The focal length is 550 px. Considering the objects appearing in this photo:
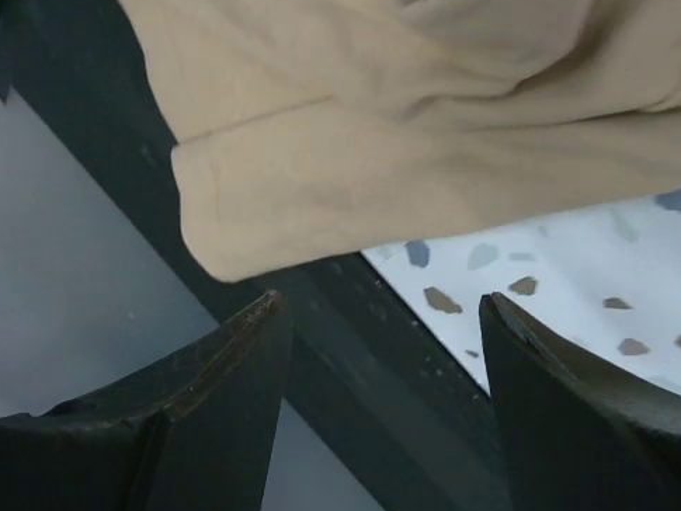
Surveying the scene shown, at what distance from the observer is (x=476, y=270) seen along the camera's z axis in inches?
9.25

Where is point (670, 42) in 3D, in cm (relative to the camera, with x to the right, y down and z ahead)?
(10.1, -6.5, 15.8)

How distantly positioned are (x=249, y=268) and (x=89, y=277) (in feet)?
0.523

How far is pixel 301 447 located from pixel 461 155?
0.716 feet

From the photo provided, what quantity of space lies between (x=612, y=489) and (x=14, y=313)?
0.503 m

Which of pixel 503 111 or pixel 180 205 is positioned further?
pixel 180 205

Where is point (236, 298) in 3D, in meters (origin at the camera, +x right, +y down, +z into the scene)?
(-0.057, 0.024, 0.316)

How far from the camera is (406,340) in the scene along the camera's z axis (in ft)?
0.884

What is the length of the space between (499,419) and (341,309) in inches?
6.33

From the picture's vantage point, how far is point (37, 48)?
12.41 inches

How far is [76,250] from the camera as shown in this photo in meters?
0.382

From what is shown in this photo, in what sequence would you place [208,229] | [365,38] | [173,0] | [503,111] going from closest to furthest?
1. [503,111]
2. [365,38]
3. [173,0]
4. [208,229]

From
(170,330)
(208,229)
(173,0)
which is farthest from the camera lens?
(170,330)

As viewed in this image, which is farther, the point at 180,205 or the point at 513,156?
the point at 180,205

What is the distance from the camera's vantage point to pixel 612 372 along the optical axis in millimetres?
86

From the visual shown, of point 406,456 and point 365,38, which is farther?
point 406,456

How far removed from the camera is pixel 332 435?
325mm

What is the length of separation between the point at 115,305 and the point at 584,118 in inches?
12.63

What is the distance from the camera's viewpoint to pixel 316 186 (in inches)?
10.10

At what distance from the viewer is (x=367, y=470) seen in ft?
1.058

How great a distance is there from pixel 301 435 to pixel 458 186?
0.197m

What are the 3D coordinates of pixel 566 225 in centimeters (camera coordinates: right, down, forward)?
(8.7, -1.2, 20.5)

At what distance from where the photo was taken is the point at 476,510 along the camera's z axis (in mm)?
291
